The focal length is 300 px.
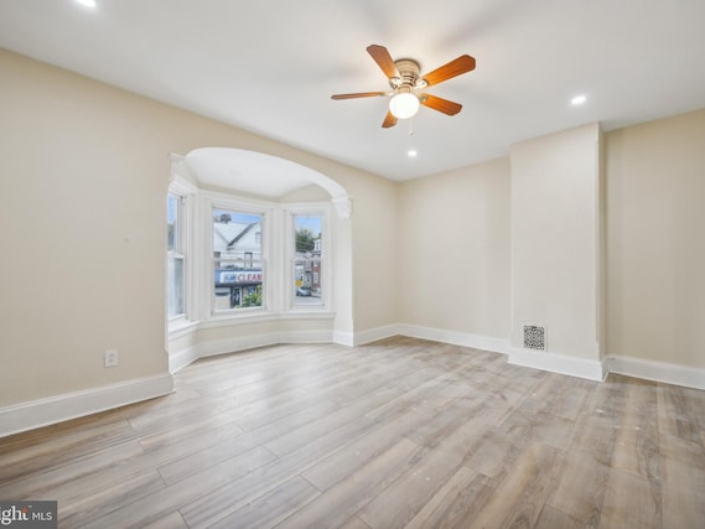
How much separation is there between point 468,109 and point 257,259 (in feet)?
11.8

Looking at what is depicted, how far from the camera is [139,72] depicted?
8.14ft

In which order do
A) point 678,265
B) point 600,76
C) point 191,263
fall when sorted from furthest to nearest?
1. point 191,263
2. point 678,265
3. point 600,76

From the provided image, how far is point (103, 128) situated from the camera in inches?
104

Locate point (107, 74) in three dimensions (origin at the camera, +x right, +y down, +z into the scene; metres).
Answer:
(-1.97, -1.53, 2.54)

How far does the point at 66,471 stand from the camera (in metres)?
1.87

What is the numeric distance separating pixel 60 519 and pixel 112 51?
286 centimetres

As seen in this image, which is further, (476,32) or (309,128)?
(309,128)

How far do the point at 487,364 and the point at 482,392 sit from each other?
0.87 metres

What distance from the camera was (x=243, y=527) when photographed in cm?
142

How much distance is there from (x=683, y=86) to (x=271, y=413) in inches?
174

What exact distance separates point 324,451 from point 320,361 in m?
1.90

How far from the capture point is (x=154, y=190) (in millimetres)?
2898

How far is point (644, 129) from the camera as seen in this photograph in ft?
9.93

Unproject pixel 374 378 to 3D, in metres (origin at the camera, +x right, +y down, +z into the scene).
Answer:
(0.26, 1.23, 3.25)

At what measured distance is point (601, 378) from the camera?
2.97 m

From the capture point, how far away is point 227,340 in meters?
4.37

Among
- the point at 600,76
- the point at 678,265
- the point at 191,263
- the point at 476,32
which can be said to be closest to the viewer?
the point at 476,32

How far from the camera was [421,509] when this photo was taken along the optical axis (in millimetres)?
1474

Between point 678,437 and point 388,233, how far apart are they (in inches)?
159

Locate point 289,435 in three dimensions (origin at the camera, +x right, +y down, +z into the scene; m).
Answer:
(-0.44, 1.23, 2.20)

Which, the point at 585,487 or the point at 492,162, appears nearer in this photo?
the point at 585,487
